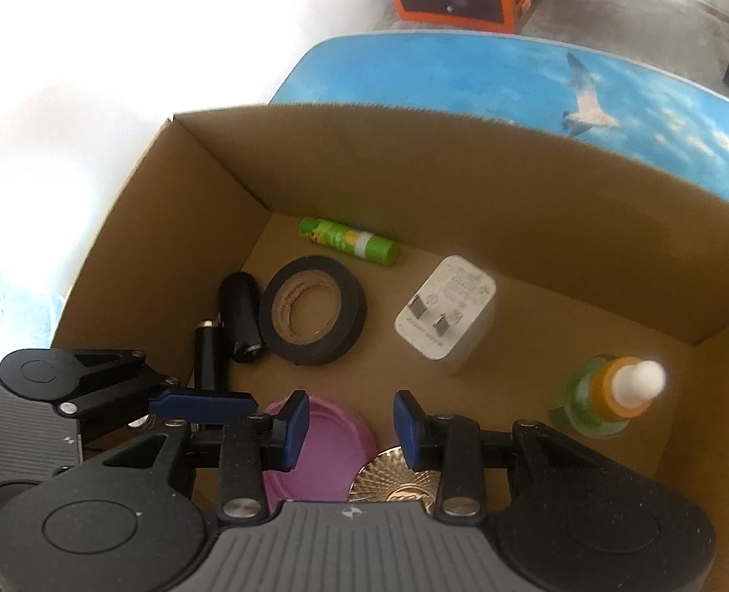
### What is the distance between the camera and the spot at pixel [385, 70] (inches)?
About 11.4 in.

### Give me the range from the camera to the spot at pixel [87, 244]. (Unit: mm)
619 mm from the camera.

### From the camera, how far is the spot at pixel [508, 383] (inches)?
The spot at pixel [508, 383] sits about 6.9 in away.

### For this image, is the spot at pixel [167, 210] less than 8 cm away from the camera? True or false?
false

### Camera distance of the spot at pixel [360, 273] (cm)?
It's 22.3 cm away.

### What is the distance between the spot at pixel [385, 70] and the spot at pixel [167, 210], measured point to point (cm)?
Roughly 22.2 cm.

